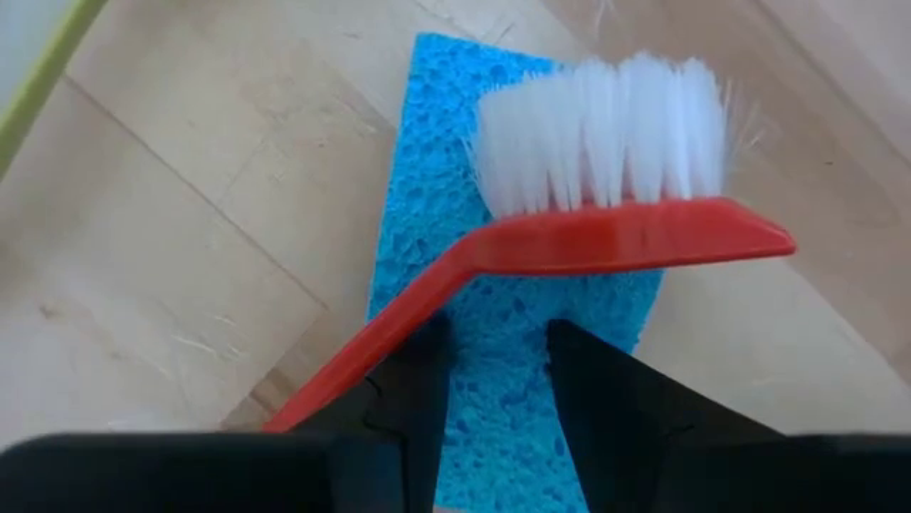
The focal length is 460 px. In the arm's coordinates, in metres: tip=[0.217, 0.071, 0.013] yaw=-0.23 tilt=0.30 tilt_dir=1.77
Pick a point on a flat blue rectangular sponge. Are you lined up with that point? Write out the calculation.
Flat blue rectangular sponge: pixel (497, 342)
Going straight down, the gripper lands at: (503, 336)
Gap right in the picture: about -0.002 m
Gap up in the picture: about -0.001 m
Picture right, in the arm's axes = (cos(yaw), sin(yaw)) = (cos(-0.23), sin(-0.23)) = (0.974, -0.228)
Picture up, in the arm's axes = (-sin(yaw), cos(yaw)) = (0.228, 0.974)
Move = gap right * picture right + gap up * picture up = -0.002 * (0.974, -0.228) + (-0.001) * (0.228, 0.974) = (-0.002, -0.001) m
Goal = tip + move = (0.217, 0.071) + (-0.002, -0.001) = (0.215, 0.070) m
Distance to move = sqrt((-0.002)^2 + (-0.001)^2) = 0.002 m
Lined up (within 0.02 m)? 0.002 < 0.02, so yes
